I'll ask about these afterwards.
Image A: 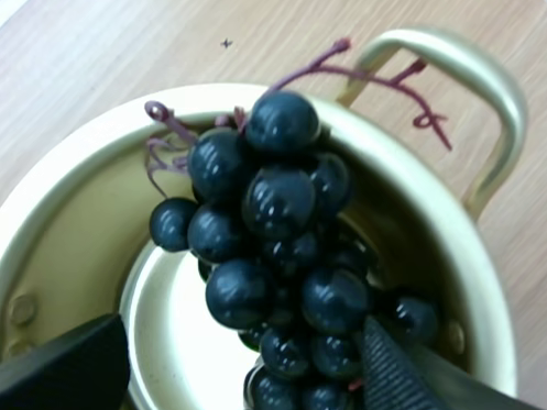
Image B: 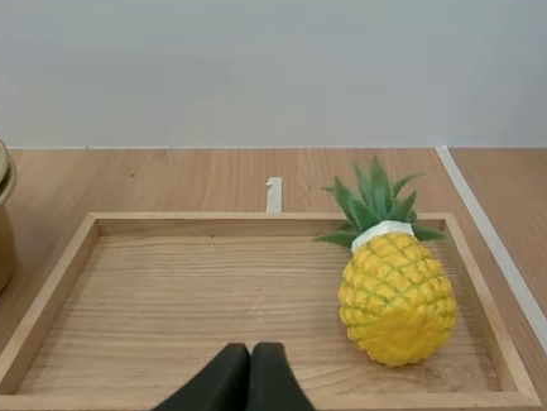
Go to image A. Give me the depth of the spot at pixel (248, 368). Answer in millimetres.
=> 188 mm
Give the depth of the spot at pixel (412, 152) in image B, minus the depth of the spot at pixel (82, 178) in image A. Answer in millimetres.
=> 337 mm
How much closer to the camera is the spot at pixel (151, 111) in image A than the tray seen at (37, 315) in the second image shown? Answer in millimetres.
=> 141 mm
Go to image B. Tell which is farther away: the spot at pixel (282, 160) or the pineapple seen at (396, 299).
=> the spot at pixel (282, 160)
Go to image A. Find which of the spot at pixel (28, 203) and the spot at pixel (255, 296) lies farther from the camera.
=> the spot at pixel (28, 203)
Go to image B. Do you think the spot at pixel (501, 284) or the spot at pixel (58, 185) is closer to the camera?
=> the spot at pixel (501, 284)
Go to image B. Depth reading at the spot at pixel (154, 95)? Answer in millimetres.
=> 471 mm
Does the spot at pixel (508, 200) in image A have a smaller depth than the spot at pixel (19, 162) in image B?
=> yep
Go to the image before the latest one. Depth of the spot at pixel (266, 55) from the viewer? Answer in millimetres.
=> 212 mm
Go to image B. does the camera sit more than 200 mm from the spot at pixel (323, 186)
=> yep
